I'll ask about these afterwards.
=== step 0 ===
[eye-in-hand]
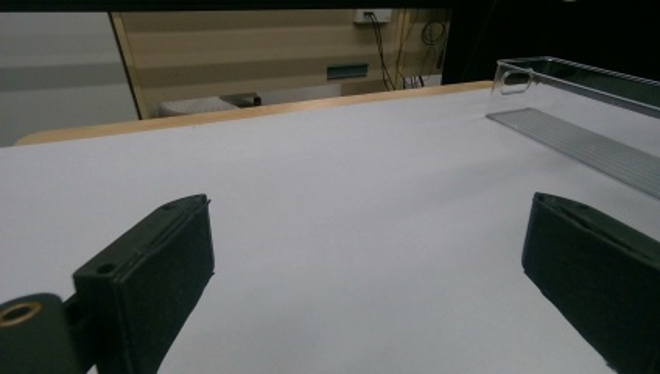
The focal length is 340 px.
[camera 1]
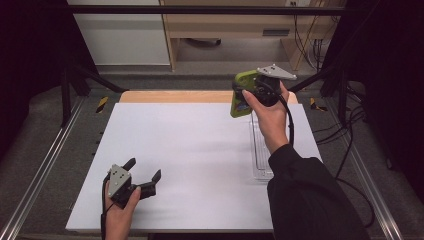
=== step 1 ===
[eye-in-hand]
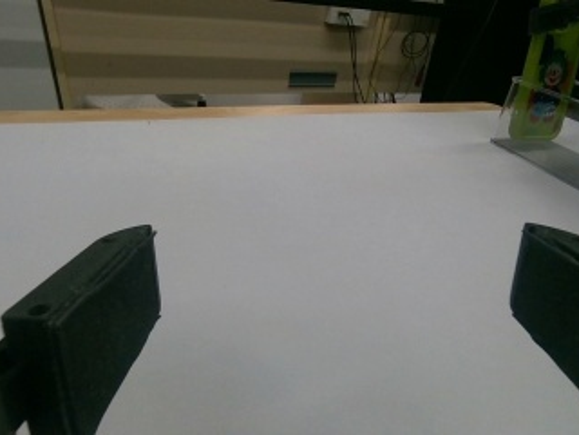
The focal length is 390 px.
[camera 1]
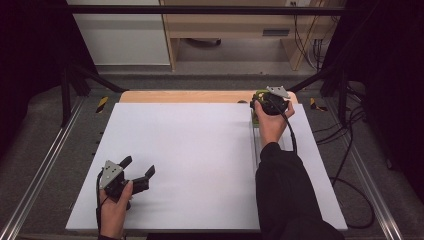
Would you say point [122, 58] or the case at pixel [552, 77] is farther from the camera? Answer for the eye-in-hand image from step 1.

point [122, 58]

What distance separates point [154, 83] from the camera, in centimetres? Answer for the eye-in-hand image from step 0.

131.0 centimetres

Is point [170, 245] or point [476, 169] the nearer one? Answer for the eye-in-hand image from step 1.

point [170, 245]

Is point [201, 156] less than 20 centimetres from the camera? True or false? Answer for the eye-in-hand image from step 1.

false

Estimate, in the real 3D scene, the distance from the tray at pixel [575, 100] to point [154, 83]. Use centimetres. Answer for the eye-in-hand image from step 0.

138.1 centimetres

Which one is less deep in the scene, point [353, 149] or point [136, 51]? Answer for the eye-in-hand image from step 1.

point [353, 149]

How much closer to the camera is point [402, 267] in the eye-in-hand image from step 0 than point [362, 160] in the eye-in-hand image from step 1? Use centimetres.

15.0 centimetres

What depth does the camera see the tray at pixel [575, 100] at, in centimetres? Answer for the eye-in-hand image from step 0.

35.3 centimetres

